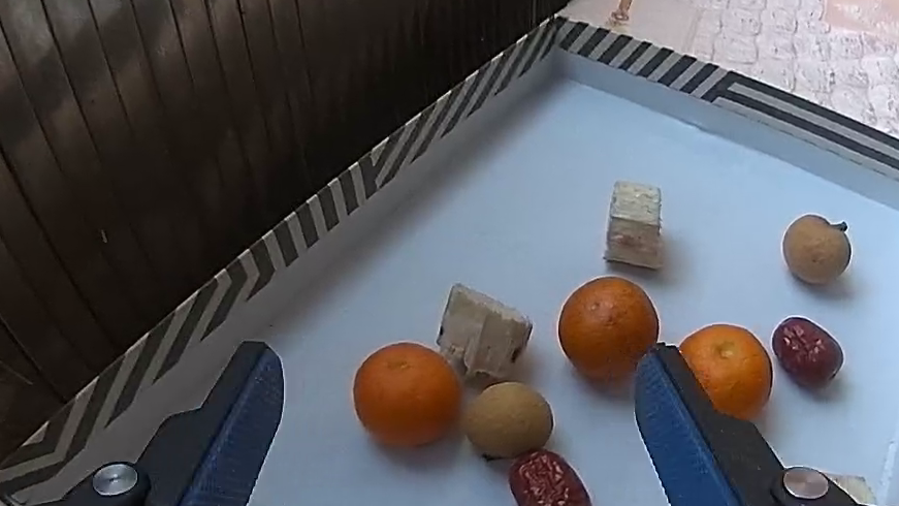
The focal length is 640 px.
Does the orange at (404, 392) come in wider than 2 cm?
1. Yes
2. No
1
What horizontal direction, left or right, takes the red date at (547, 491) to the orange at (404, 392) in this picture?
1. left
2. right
1
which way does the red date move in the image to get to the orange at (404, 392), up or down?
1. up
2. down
1
